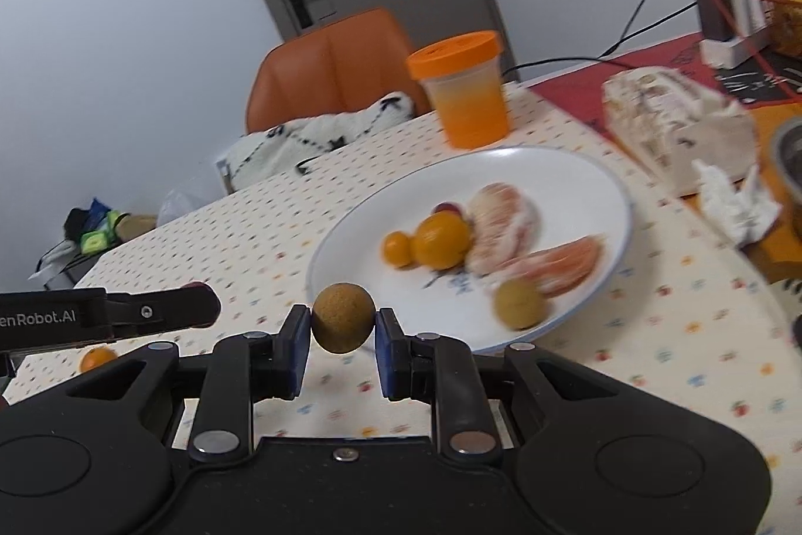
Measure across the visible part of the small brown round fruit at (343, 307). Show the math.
True span ≈ 2.2 cm
Edge pixels: (343, 283), (343, 353)
Span in the image = 353 - 283 = 70 px
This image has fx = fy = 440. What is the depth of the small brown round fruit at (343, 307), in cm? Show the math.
Depth = focal length × true span / span in the image = 440 × 2.2 / 70 = 13.8 cm
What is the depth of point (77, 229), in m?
1.800
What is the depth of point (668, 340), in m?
0.165
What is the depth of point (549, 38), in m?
1.304
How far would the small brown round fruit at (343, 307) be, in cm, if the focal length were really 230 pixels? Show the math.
Depth = focal length × true span / span in the image = 230 × 2.2 / 70 = 7.2 cm
